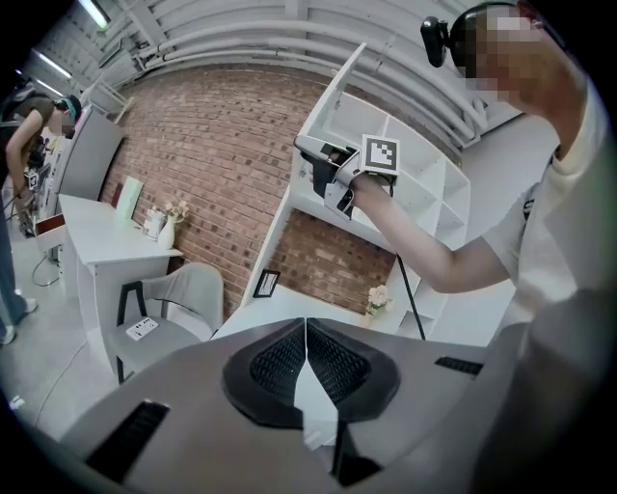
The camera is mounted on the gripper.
farther one between pixel (365, 336) and pixel (341, 294): Pixel (341, 294)
farther one between pixel (366, 154) and pixel (441, 219): Pixel (441, 219)
farther one between pixel (380, 238) and pixel (240, 347): Pixel (380, 238)
pixel (186, 301) distance from lens: 64 centimetres
